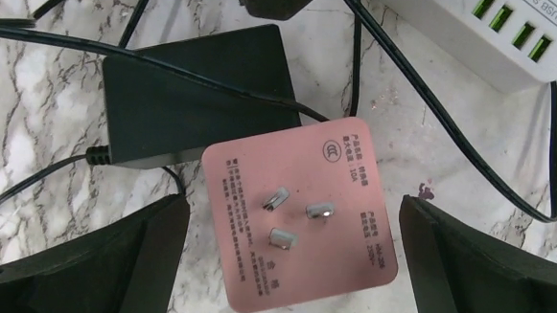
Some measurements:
how far in front of the tool tip is the white power strip at column 512, row 12, along the approach
Roughly 0.071 m
How far do the fingertips need to slide left or right to match up with the pink charger at column 303, row 234?
0.004 m to the right
Need the left-right offset of the white power strip at column 512, row 12 wrt the fingertips.
0.095 m to the right
